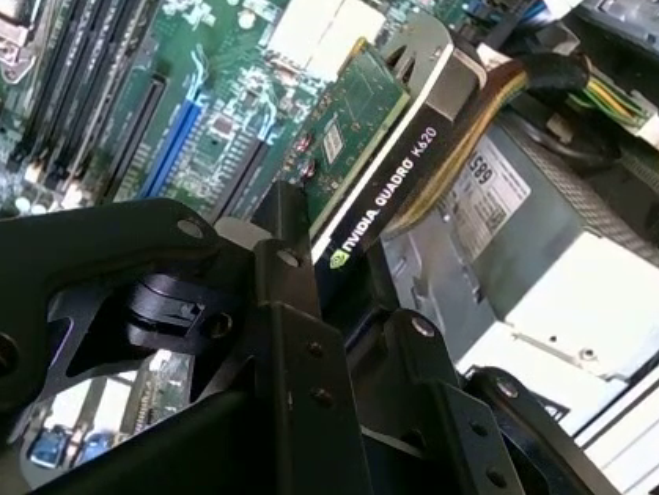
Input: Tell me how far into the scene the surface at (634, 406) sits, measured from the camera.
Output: Maybe 25.1 cm.
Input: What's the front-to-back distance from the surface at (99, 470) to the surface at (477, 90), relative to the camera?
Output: The surface at (477, 90) sits 6.0 cm further back.
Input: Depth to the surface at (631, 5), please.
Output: Around 23.9 cm.
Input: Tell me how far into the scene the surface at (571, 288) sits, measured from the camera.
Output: 22.4 cm, roughly.
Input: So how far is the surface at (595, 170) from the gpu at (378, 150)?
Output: Close to 19.9 cm.
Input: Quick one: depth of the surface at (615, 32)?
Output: Estimated at 26.4 cm.
